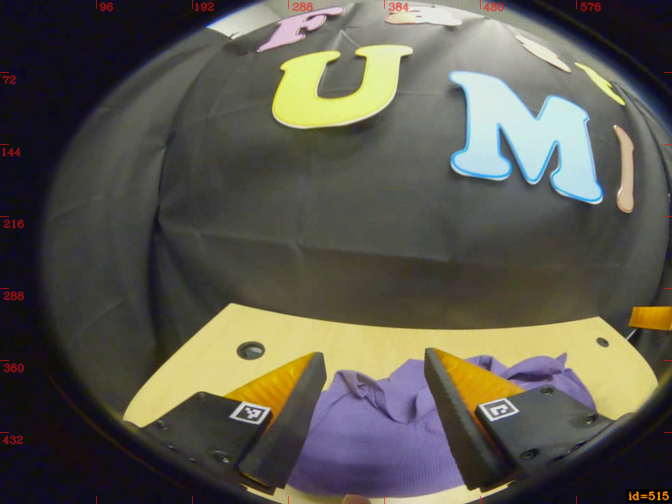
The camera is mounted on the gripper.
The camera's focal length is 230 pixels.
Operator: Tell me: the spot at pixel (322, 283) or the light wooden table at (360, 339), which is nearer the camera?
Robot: The light wooden table at (360, 339), it seems.
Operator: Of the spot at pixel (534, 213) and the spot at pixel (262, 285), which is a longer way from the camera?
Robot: It would be the spot at pixel (262, 285).
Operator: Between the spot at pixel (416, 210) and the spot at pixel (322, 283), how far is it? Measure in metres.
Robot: Close to 0.268 meters.
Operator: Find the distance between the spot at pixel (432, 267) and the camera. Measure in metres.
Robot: I'd estimate 0.406 meters.
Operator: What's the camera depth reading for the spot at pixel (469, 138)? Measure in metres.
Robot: Roughly 0.326 meters.
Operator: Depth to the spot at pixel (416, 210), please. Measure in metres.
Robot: It's 0.395 meters away.
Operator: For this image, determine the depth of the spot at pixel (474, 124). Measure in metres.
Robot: About 0.313 meters.
